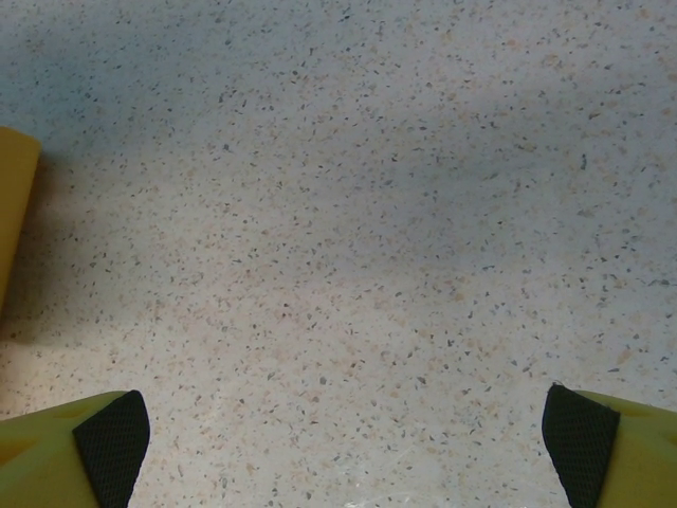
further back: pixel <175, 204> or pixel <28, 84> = Pixel <28, 84>
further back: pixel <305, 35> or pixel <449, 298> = Pixel <305, 35>
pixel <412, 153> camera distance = 219 mm
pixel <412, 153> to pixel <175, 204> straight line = 141 mm
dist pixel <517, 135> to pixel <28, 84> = 320 mm
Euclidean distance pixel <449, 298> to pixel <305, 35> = 172 mm
